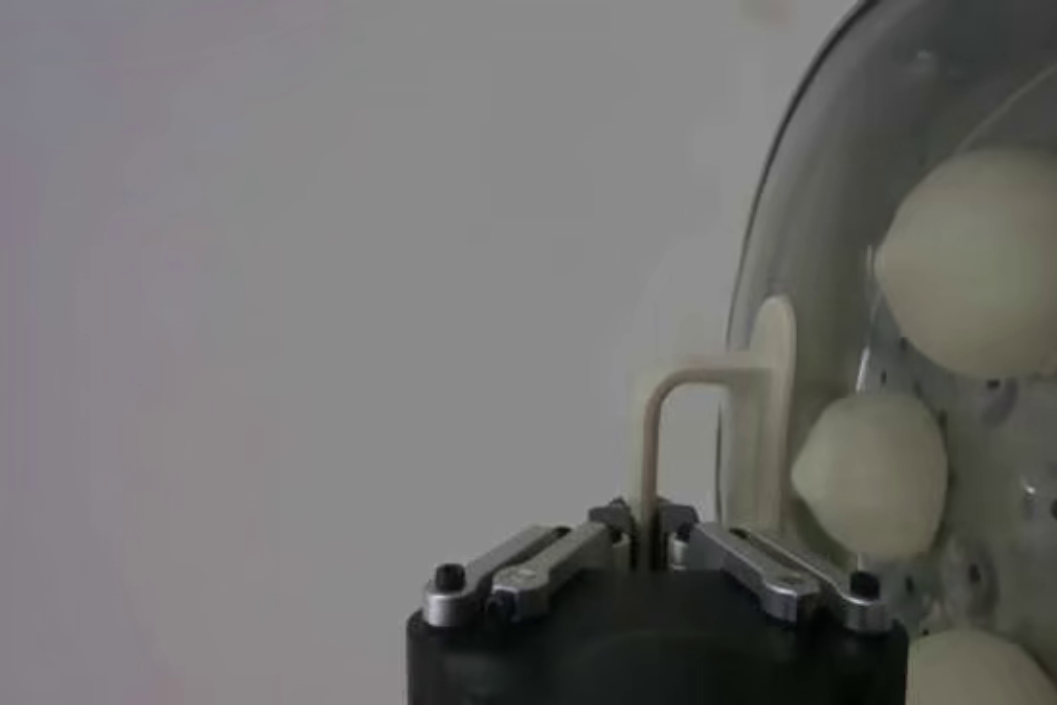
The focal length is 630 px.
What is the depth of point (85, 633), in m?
0.476
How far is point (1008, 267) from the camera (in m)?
0.191
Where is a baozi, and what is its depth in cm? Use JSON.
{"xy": [998, 263], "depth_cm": 19.2}
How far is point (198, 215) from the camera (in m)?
0.464
